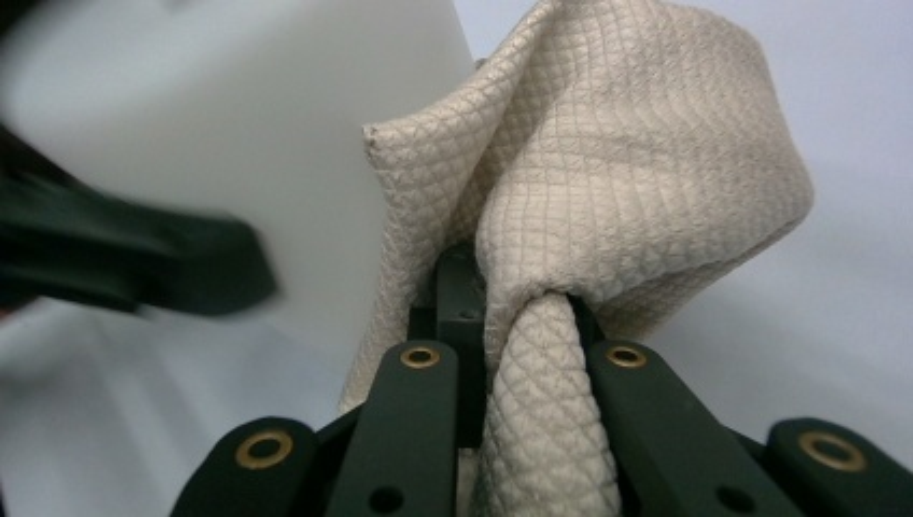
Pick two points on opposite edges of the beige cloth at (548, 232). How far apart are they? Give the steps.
Physical size ≈ 7.4 cm
Edge pixels: (376, 124), (673, 310)
Size in pixels = √((673 - 376)² + (310 - 124)²) = 350 px
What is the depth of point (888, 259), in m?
0.135
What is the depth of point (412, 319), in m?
0.098
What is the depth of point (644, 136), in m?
0.088
